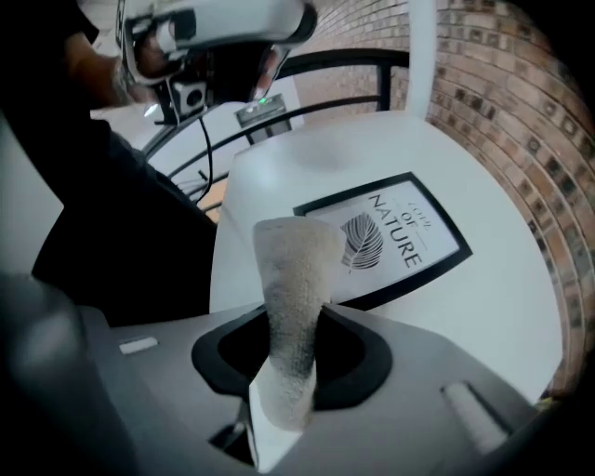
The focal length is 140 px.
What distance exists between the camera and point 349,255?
0.502ft

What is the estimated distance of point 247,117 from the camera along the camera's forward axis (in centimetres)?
366.1

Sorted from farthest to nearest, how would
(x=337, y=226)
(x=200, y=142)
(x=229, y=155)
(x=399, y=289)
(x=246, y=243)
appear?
(x=229, y=155) → (x=200, y=142) → (x=246, y=243) → (x=337, y=226) → (x=399, y=289)

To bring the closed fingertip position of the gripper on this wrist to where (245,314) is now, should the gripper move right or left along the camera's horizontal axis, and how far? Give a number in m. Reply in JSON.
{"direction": "left", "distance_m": 0.024}

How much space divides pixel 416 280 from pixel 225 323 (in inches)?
6.75

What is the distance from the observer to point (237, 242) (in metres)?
0.204

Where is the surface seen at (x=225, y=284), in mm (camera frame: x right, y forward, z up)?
(-98, 173, -67)

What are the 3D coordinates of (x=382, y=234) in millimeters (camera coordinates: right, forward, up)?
(102, 152, 0)

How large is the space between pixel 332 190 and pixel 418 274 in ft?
0.527

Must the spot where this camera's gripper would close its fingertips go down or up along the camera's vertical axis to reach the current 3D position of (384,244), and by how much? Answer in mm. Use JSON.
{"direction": "up", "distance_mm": 42}

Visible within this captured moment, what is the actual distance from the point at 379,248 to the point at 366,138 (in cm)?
26.8

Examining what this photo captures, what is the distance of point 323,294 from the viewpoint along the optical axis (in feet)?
0.299

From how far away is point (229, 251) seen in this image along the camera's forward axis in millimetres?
199

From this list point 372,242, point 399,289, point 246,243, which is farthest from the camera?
point 246,243

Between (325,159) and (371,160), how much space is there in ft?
0.281

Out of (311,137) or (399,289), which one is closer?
(399,289)

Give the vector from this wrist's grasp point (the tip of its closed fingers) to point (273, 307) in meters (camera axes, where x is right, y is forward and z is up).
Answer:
(-0.009, -0.021, 0.005)

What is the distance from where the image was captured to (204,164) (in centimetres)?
355.8

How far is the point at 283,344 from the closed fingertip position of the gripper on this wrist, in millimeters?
34

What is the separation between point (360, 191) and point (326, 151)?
0.450 feet

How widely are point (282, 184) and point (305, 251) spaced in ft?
0.608

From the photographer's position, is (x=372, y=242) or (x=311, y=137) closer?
(x=372, y=242)

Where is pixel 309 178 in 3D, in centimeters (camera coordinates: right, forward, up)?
(2.1, 23.3, 9.7)

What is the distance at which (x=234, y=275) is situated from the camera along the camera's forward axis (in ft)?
0.579

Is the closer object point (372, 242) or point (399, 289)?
point (399, 289)

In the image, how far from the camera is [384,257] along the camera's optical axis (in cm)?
13.9

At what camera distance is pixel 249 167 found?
0.311m
